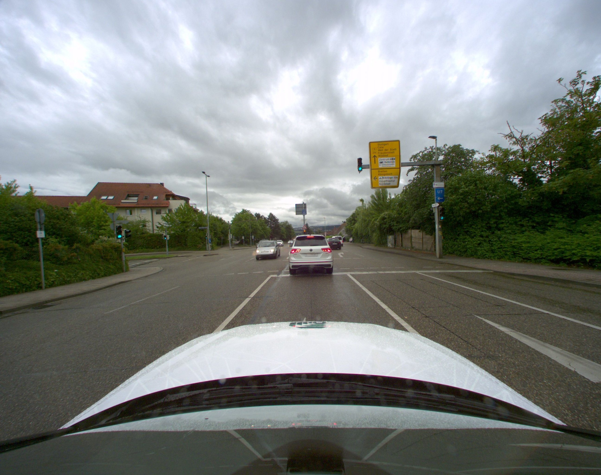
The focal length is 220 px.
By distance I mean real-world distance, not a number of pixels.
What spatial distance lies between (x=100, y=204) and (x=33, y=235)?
37.2 meters

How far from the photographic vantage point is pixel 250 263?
15.2 metres

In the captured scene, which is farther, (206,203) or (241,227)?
(241,227)

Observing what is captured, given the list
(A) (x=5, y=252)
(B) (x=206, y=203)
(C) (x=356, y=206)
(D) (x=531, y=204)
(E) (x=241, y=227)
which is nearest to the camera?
(A) (x=5, y=252)

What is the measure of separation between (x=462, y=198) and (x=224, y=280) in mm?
13153

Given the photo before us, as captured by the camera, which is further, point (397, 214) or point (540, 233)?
point (397, 214)

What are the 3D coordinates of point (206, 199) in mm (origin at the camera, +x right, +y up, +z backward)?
(-12596, 4670, -28785)

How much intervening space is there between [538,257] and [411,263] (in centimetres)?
567

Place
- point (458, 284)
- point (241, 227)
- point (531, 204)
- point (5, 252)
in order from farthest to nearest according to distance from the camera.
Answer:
point (241, 227), point (531, 204), point (5, 252), point (458, 284)

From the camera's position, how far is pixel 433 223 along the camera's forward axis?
1722 cm

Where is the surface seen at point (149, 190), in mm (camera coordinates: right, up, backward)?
(-33109, 9584, -47851)

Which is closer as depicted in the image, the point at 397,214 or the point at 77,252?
the point at 77,252

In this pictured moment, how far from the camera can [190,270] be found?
1327cm

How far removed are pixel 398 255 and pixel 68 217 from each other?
2049cm

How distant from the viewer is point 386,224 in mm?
25103

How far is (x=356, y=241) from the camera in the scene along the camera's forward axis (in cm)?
5116

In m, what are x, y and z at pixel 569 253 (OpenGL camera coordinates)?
(11.26, -0.74, -9.57)

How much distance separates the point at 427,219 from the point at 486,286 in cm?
1125

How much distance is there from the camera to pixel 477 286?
659 cm

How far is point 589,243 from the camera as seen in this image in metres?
9.13

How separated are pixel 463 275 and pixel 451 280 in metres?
1.20

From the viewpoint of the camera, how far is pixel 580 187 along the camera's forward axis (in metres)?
11.7

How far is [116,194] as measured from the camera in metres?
45.1
